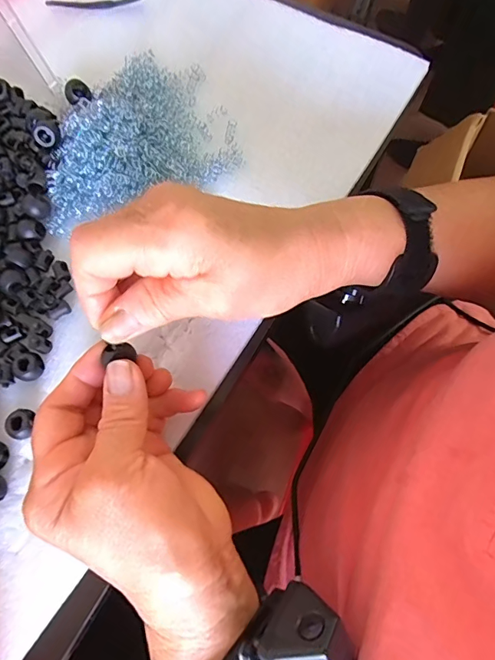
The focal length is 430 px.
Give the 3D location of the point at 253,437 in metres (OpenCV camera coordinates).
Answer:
(0.014, 0.244, 0.974)

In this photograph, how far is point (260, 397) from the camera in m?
0.942

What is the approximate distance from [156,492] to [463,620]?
0.446 ft

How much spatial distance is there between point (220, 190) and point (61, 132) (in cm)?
12.1

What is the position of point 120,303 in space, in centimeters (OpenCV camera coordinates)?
(-6.1, -1.3, 20.8)

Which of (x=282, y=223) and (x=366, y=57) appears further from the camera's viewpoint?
(x=366, y=57)

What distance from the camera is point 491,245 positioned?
0.259 m

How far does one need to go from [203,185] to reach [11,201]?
136 millimetres

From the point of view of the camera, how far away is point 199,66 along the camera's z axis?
0.348 metres

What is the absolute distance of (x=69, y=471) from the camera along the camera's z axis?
198 mm

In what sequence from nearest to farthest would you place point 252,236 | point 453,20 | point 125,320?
1. point 252,236
2. point 125,320
3. point 453,20

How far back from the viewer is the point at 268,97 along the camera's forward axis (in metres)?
0.338

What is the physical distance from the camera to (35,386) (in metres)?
0.276

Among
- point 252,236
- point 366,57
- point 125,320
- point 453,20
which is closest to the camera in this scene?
point 252,236

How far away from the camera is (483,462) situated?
20.0 centimetres

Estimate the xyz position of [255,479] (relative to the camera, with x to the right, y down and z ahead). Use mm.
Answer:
(20, 346, 990)

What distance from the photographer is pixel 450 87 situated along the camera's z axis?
117.6 cm

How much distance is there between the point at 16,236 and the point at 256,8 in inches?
10.38

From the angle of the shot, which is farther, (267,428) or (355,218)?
(267,428)

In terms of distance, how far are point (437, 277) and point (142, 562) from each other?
0.749ft

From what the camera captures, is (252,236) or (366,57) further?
(366,57)

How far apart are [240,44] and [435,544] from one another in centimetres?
37.2

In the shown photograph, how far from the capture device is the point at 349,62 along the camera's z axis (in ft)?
1.088
